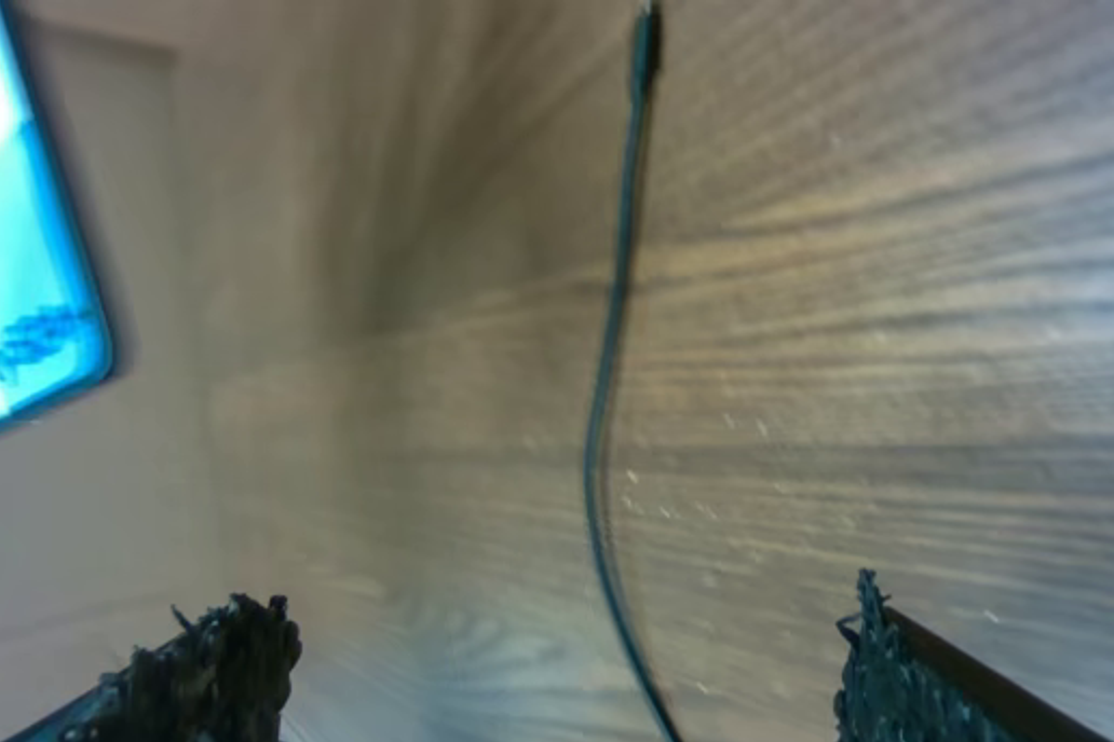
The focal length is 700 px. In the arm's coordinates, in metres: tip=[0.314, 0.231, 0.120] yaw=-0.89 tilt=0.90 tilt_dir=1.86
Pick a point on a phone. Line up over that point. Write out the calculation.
Phone: at (1, 324)
Spot straight below the gripper: (960, 481)
Offset right in the image: about -0.129 m
Offset up in the image: about 0.040 m
Image right, in the arm's axes = (cos(yaw), sin(yaw)) = (cos(-0.89), sin(-0.89)) = (0.629, -0.777)
Image up, in the arm's axes = (-sin(yaw), cos(yaw)) = (0.777, 0.629)
Move = offset right * image right + offset up * image up = -0.129 * (0.629, -0.777) + 0.040 * (0.777, 0.629) = (-0.050, 0.125) m
New position = tip + move = (0.314, 0.231) + (-0.050, 0.125) = (0.264, 0.356) m
Distance to move = sqrt((-0.050)^2 + 0.125^2) = 0.135 m
Already lined up (within 0.02 m)? 0.135 >= 0.02, so no
